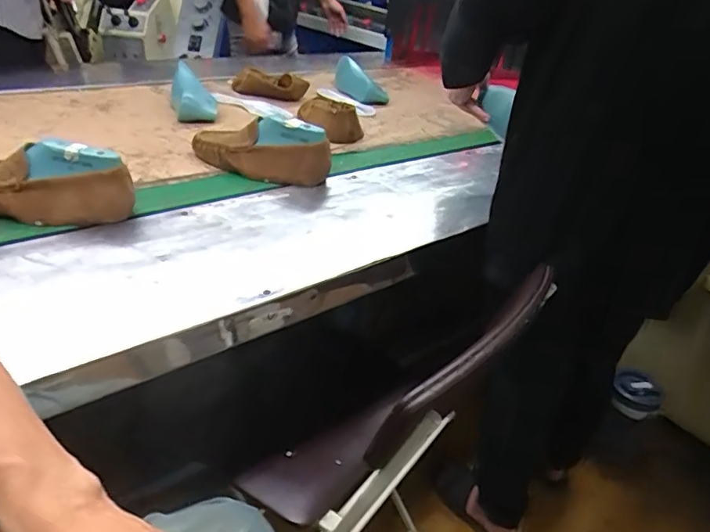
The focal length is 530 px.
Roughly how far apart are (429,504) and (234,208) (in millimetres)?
831

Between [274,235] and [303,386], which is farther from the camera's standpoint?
[303,386]

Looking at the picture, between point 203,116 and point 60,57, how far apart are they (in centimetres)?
109.6

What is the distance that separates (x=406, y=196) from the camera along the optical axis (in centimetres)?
99.0

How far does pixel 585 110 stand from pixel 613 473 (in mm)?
1174

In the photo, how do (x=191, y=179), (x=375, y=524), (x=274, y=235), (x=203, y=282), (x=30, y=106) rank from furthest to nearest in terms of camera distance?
(x=30, y=106) > (x=375, y=524) > (x=191, y=179) > (x=274, y=235) > (x=203, y=282)

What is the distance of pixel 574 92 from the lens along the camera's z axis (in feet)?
1.758

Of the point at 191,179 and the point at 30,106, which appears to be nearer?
the point at 191,179

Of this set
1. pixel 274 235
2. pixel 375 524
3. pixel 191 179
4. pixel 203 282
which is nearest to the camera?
pixel 203 282

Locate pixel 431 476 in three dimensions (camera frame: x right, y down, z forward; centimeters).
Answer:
(18.2, 49.8, 124.1)

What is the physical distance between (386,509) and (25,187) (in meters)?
0.947

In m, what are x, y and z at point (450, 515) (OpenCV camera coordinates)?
(0.225, 0.586, 1.229)

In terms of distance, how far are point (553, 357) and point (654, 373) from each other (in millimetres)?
435

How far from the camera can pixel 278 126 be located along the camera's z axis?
0.970 m

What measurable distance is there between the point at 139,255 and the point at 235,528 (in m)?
0.384

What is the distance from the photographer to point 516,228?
90.4 centimetres

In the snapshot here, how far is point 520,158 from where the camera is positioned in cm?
76.3

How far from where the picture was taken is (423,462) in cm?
124.7

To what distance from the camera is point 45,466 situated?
35.4 centimetres

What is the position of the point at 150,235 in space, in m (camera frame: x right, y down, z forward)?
(-0.299, -0.044, 0.775)

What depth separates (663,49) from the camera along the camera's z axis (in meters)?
0.395

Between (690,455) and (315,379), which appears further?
(690,455)

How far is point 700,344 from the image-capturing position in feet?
4.029
